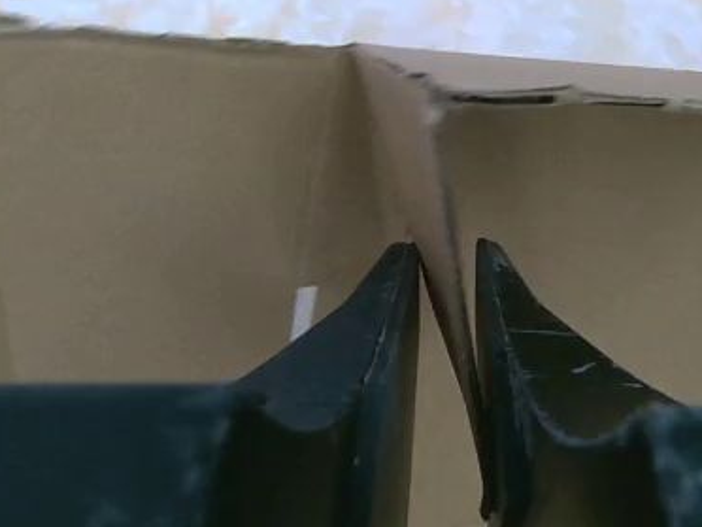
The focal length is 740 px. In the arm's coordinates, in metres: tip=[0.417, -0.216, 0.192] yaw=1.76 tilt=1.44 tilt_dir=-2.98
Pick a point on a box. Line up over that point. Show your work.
Box: pixel (57, 204)
Going straight down, the gripper lands at: (375, 442)
Offset right in the image ≈ -0.098 m
Offset up in the image ≈ 0.034 m
Image right, in the arm's axes = (cos(yaw), sin(yaw)) = (cos(1.76), sin(1.76)) = (-0.188, 0.982)
Image up, in the arm's axes = (-sin(yaw), cos(yaw)) = (-0.982, -0.188)
Move = offset right × image right + offset up × image up = -0.098 × (-0.188, 0.982) + 0.034 × (-0.982, -0.188) = (-0.015, -0.103) m
Goal = tip + move = (0.417, -0.216) + (-0.015, -0.103) = (0.402, -0.319) m
Distance to move = √((-0.015)² + (-0.103)²) = 0.104 m
Lined up before the move (within 0.02 m)? 0.104 ≥ 0.02, so no
